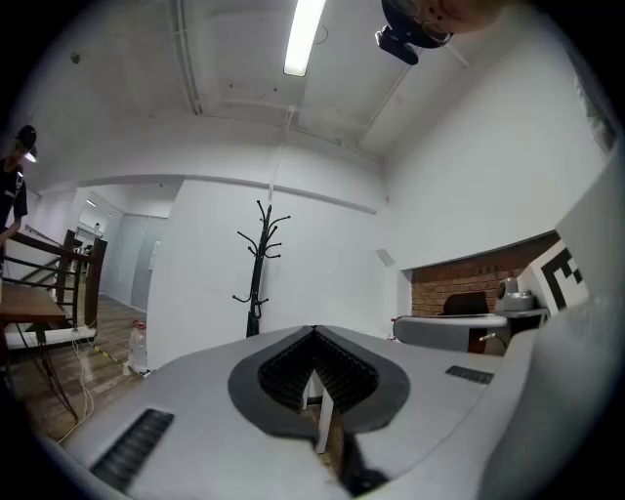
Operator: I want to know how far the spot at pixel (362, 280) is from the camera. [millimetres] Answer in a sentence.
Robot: The spot at pixel (362, 280) has a depth from the camera of 1537 millimetres.
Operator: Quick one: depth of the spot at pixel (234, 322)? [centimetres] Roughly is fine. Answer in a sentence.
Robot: The distance from the camera to the spot at pixel (234, 322) is 111 centimetres.
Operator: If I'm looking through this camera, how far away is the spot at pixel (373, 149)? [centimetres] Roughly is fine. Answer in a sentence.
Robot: The distance between the lens and the spot at pixel (373, 149) is 200 centimetres.
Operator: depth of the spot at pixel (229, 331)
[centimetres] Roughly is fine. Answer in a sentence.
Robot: The spot at pixel (229, 331) lies at roughly 108 centimetres from the camera.
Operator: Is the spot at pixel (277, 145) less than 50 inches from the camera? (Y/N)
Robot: N.
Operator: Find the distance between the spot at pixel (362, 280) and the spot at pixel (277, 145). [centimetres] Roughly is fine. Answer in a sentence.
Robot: Going straight from the spot at pixel (362, 280) to the spot at pixel (277, 145) covers 201 centimetres.
